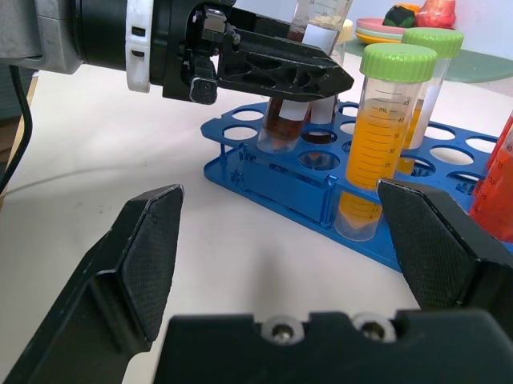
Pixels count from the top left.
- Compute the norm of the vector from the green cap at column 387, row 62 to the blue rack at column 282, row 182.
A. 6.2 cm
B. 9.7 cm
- B
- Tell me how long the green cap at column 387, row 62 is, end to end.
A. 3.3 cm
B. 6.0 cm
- A
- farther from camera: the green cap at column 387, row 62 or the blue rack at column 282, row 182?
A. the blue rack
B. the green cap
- A
